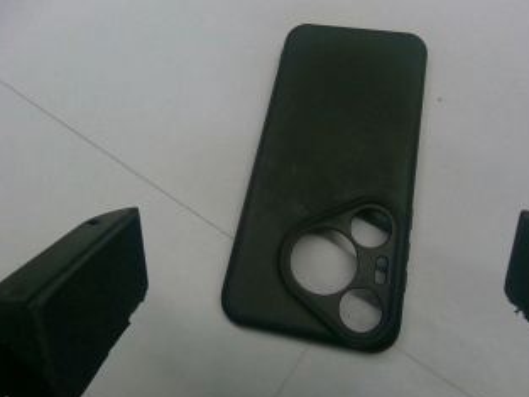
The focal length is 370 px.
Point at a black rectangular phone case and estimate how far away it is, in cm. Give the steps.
Pixel: (337, 156)
Opposite edges: (254, 166), (412, 197)
Apparent size = sqrt((412 - 254)^2 + (197 - 166)^2) = 161 px
Physical size: about 7.6 cm
Depth = focal length * physical size / apparent size = 370 * 7.6 / 161 = 17.5 cm
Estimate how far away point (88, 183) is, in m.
0.197
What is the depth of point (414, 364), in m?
0.154
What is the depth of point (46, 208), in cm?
19.4
